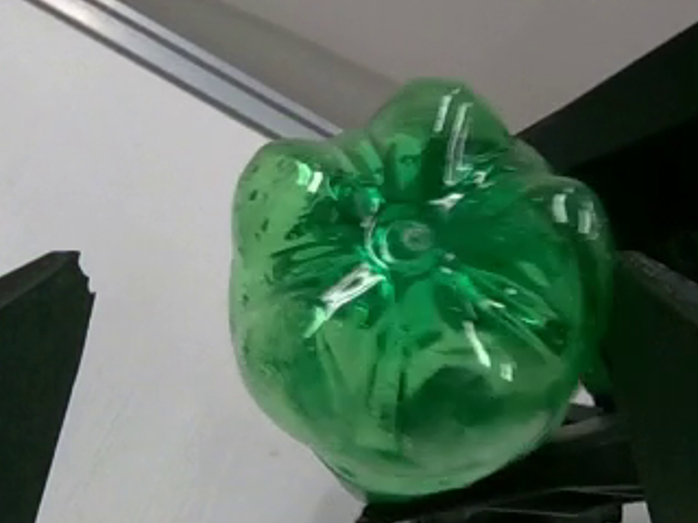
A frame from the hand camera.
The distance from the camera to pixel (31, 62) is 60.0 cm.
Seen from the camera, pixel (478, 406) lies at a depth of 12.1 cm.
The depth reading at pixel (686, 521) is 11.4 cm.
